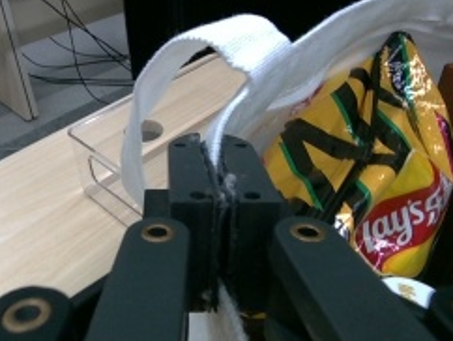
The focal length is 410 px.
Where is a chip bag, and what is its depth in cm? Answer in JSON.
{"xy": [375, 167], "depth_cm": 18.9}
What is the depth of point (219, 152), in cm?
10.7
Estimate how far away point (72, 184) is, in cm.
43.3
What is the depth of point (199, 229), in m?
0.08
